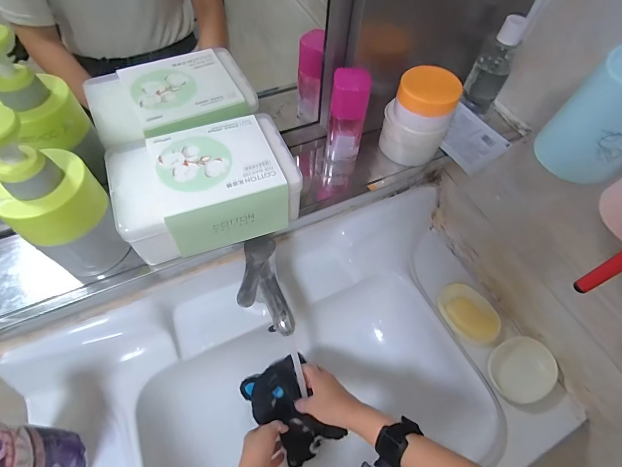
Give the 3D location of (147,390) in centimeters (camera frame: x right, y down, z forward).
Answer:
(-25.0, 24.1, 53.9)

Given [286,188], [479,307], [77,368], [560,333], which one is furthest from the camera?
[479,307]

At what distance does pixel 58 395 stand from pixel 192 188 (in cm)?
44.4

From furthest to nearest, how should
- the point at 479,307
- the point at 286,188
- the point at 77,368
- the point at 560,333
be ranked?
the point at 479,307, the point at 560,333, the point at 77,368, the point at 286,188

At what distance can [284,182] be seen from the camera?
33.5 centimetres

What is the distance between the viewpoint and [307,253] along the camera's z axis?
65.3cm

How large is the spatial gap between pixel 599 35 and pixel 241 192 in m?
0.445

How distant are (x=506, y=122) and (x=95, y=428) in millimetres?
762

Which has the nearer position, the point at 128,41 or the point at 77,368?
the point at 77,368

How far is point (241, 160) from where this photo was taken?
0.345 m

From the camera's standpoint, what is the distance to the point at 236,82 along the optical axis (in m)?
0.410

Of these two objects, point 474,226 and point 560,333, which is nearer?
point 560,333

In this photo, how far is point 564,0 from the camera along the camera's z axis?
41.4 cm

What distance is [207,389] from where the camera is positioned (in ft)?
1.987

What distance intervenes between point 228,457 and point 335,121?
54.6 cm

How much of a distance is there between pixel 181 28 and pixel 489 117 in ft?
2.200

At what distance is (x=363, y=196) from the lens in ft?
2.213

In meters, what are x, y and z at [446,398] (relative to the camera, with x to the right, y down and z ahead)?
(0.227, 0.276, 0.589)

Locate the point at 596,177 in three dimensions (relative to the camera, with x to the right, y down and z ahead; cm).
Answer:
(26.9, -5.3, 33.2)

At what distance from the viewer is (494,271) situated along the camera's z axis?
2.221ft

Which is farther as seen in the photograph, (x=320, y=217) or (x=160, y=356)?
(x=320, y=217)

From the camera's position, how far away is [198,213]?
0.318m

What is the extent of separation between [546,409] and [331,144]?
1.940ft
